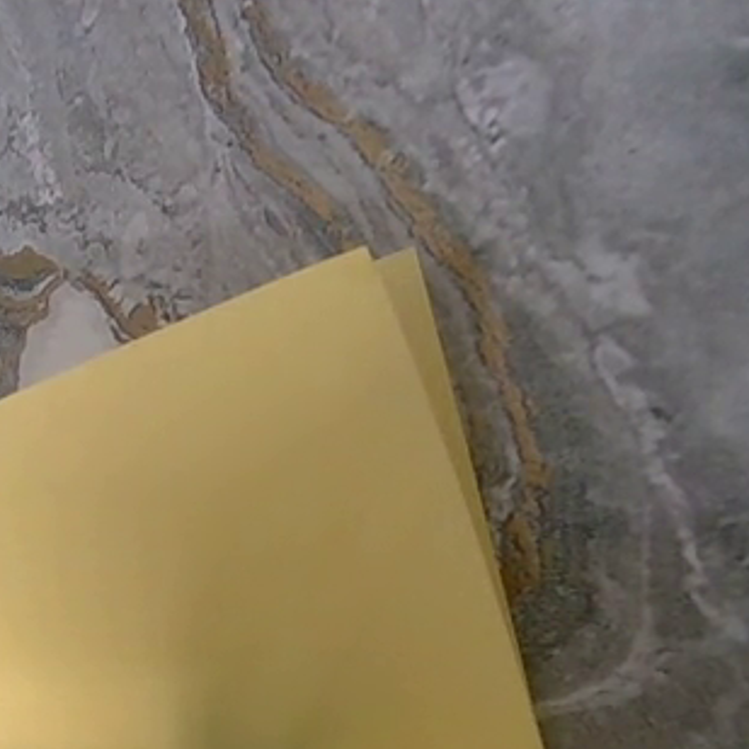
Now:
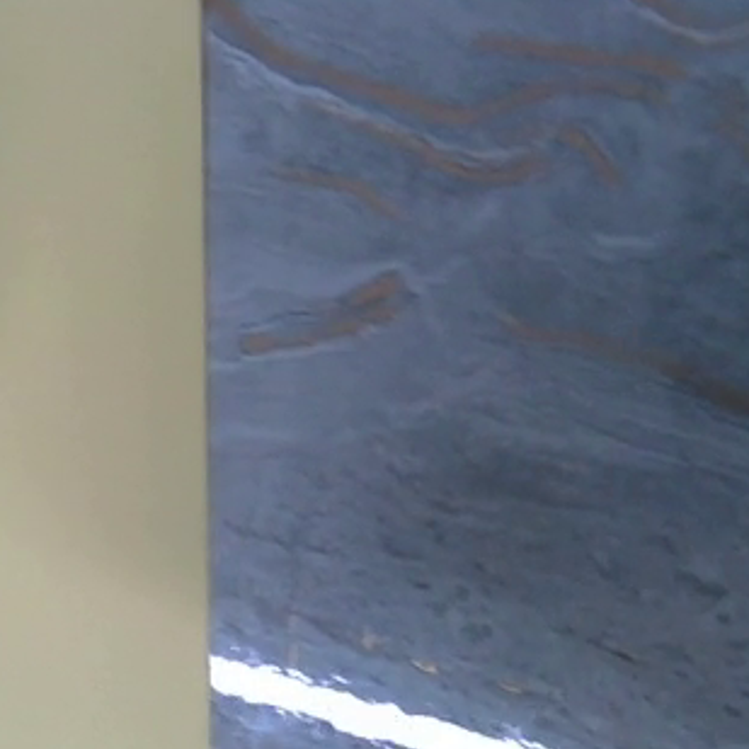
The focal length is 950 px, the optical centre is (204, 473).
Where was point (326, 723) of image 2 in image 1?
out of view
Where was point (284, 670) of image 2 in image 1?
out of view
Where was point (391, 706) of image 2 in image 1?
out of view
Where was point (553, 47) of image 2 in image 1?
out of view
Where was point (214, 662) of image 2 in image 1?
out of view
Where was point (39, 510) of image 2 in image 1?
out of view
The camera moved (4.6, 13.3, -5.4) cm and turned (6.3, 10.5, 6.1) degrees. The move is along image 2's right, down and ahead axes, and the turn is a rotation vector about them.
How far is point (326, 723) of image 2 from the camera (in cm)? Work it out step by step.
In image 1: out of view, so can't triangulate
Depth by eye: about 13.0 cm
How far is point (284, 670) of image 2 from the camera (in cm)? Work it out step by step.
In image 1: out of view, so can't triangulate
Depth by eye: about 13.2 cm
